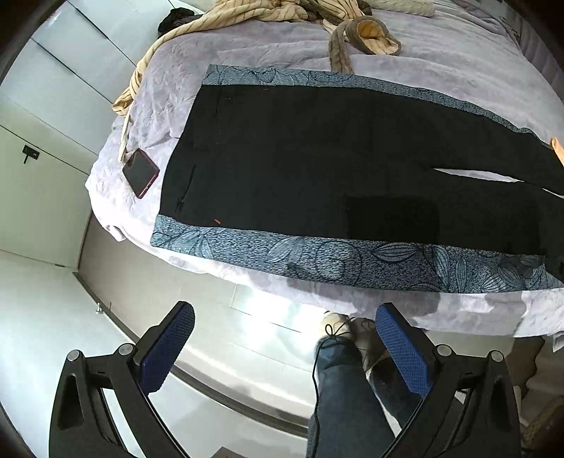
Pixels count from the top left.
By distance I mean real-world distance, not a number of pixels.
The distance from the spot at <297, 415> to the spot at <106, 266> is 142.2 cm.
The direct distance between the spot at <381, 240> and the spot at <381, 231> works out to 0.9 cm.
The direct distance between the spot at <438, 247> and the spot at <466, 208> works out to 6.1 cm.
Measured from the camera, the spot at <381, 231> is 19.9 cm away.
